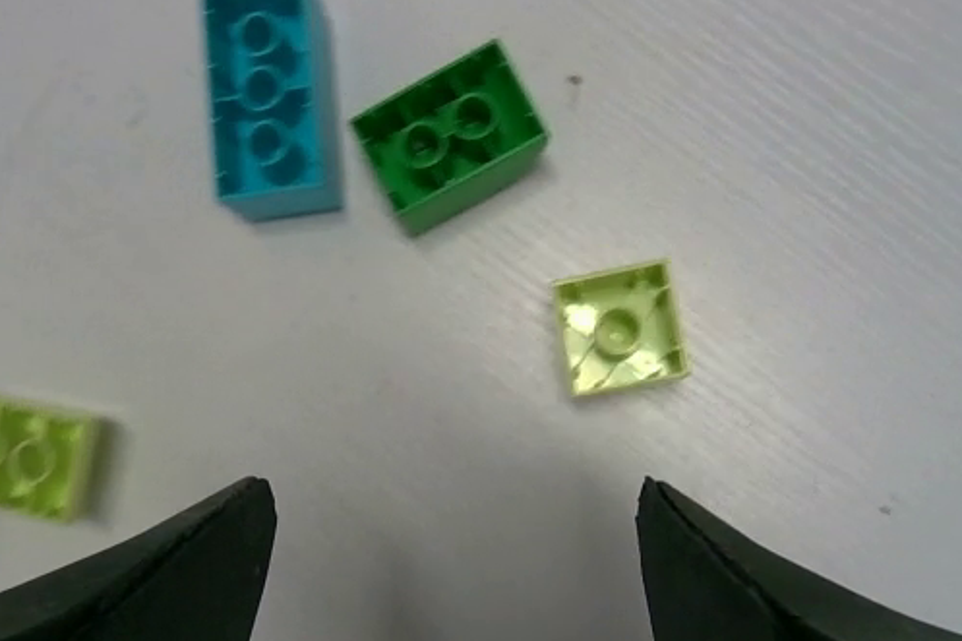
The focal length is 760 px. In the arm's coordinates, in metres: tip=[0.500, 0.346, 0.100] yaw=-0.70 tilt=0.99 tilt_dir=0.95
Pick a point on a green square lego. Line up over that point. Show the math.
Green square lego: pixel (616, 314)
Where the gripper would land: (495, 495)
Gap right in the picture ≈ 0.035 m
Gap up in the picture ≈ 0.047 m
Picture right, in the arm's axes = (cos(yaw), sin(yaw)) = (cos(-0.70), sin(-0.70)) = (0.765, -0.644)
Picture up, in the arm's axes = (-sin(yaw), cos(yaw)) = (0.644, 0.765)
Move = gap right × picture right + gap up × picture up = 0.035 × (0.765, -0.644) + 0.047 × (0.644, 0.765) = (0.057, 0.013) m
New position = tip + move = (0.500, 0.346) + (0.057, 0.013) = (0.557, 0.359) m
Distance to move = √(0.057² + 0.013²) = 0.058 m
Lined up before the move (within 0.02 m)? 0.058 ≥ 0.02, so no
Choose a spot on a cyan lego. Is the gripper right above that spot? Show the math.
Cyan lego: pixel (268, 33)
Where the gripper would land: (495, 495)
Gap right in the picture ≈ -0.064 m
Gap up in the picture ≈ 0.132 m
Picture right, in the arm's axes = (cos(yaw), sin(yaw)) = (cos(-0.70), sin(-0.70)) = (0.765, -0.644)
Picture up, in the arm's axes = (-sin(yaw), cos(yaw)) = (0.644, 0.765)
Move = gap right × picture right + gap up × picture up = -0.064 × (0.765, -0.644) + 0.132 × (0.644, 0.765) = (0.036, 0.142) m
New position = tip + move = (0.500, 0.346) + (0.036, 0.142) = (0.536, 0.488) m
Distance to move = √(0.036² + 0.142²) = 0.146 m
Lined up (within 0.02 m)? 0.146 ≥ 0.02, so no
